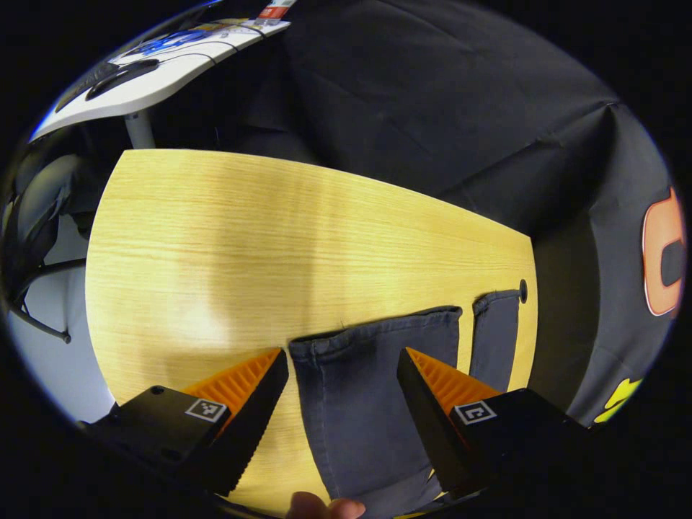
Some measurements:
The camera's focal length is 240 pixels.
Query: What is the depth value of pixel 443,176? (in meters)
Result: It's roughly 0.557 meters from the lens.
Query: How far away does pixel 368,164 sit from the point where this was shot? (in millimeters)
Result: Roughly 624 millimeters from the viewpoint.
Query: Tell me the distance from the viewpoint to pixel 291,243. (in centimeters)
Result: Somewhere near 16.7 centimeters.
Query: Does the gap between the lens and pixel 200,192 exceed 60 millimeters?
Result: yes
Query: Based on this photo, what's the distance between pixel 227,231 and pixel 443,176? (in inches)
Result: Roughly 23.2 inches in a straight line.
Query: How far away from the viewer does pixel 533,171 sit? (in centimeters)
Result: Somewhere near 39.3 centimeters.
